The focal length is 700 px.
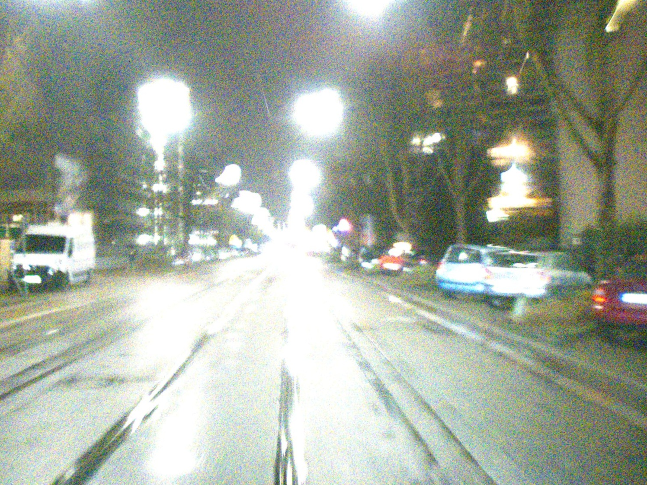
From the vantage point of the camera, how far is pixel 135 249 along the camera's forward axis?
5251 centimetres

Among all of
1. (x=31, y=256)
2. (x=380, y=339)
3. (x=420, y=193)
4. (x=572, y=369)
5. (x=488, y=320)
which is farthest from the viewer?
(x=420, y=193)

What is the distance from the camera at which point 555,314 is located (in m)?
13.6

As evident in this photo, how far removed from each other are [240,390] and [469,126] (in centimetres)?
2188

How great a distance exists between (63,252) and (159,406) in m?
20.6

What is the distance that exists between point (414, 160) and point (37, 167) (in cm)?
3557

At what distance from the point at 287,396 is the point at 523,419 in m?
2.41

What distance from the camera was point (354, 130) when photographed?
45.0 meters

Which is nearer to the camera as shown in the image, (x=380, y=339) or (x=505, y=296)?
(x=380, y=339)

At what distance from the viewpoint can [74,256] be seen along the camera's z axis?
27039mm

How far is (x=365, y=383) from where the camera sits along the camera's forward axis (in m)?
7.86

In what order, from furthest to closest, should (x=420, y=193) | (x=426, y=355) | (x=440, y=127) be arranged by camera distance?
(x=420, y=193) → (x=440, y=127) → (x=426, y=355)

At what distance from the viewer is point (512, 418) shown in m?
6.56

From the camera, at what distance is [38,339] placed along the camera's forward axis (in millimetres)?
12177

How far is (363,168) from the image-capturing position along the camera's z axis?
55.3 meters

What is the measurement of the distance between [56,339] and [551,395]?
26.7ft

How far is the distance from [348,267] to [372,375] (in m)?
47.4

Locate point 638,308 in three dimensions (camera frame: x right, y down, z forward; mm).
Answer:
(4786, 959, 10701)

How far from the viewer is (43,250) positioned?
25.6 metres

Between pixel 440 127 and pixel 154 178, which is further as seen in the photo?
pixel 154 178

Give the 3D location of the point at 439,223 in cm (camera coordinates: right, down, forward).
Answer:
(805, -124, 4883)

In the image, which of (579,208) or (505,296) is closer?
(505,296)

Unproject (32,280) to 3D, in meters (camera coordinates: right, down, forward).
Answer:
(-10.63, 1.31, 25.28)
